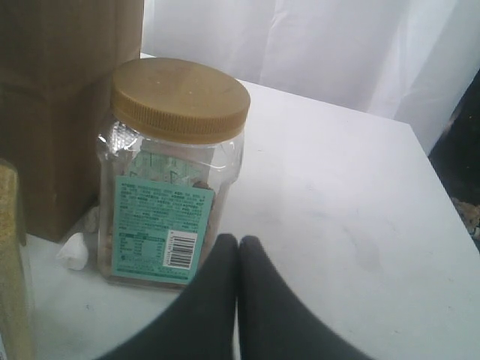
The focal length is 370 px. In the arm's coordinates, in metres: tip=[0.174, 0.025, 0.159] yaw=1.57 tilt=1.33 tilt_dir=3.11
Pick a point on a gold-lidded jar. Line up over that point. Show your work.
Gold-lidded jar: pixel (173, 166)
Where the gripper would land: below the picture
Gap right in the picture ≈ -0.034 m
Gap up in the picture ≈ 0.110 m
Picture right, in the arm's axes = (cos(yaw), sin(yaw)) = (cos(1.57), sin(1.57)) = (0.001, 1.000)
Picture up, in the arm's axes = (-sin(yaw), cos(yaw)) = (-1.000, 0.001)
Move = gap right · picture right + gap up · picture up = -0.034 · (0.001, 1.000) + 0.110 · (-1.000, 0.001) = (-0.110, -0.034) m
Goal = tip + move = (0.174, 0.025) + (-0.110, -0.034) = (0.064, -0.009) m
Distance to move = √((-0.110)² + (-0.034)²) = 0.115 m
Already lined up (within 0.02 m)? 0.115 ≥ 0.02, so no
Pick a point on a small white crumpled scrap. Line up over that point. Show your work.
Small white crumpled scrap: pixel (76, 251)
Where the gripper would land: below the picture
Gap right in the picture ≈ -0.105 m
Gap up in the picture ≈ 0.120 m
Picture right, in the arm's axes = (cos(yaw), sin(yaw)) = (cos(1.57), sin(1.57)) = (0.001, 1.000)
Picture up, in the arm's axes = (-sin(yaw), cos(yaw)) = (-1.000, 0.001)
Move = gap right · picture right + gap up · picture up = -0.105 · (0.001, 1.000) + 0.120 · (-1.000, 0.001) = (-0.120, -0.105) m
Goal = tip + move = (0.174, 0.025) + (-0.120, -0.105) = (0.054, -0.080) m
Distance to move = √((-0.120)² + (-0.105)²) = 0.159 m
Already lined up (within 0.02 m)? 0.159 ≥ 0.02, so no
